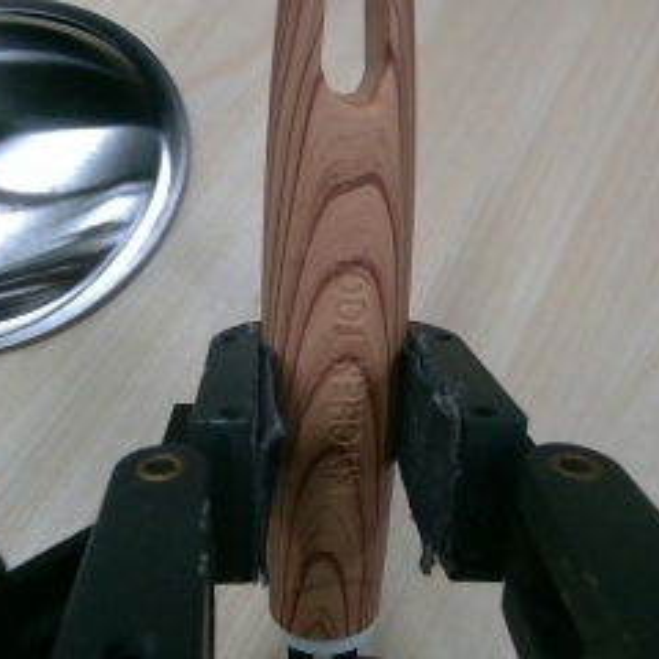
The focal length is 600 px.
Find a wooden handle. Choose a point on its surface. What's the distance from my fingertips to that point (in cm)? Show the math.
Where the fingertips would meet: pixel (333, 369), depth ≈ 11.4 cm
Wooden handle: pixel (339, 248), depth ≈ 8.9 cm
Forward = object depth - fingertip depth = 8.9 - 11.4 = -2.5 cm
Right of the fingertips ≈ -0.1 cm
Down from the fingertips ≈ -2.0 cm
Total distance = √(forward² + right² + down²) = √((-2.5)² + (-0.1)² + (-2.0)²) = 3.2 cm
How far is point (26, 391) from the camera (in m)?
0.185
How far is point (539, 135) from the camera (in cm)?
21.6
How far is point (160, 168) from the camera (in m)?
0.208
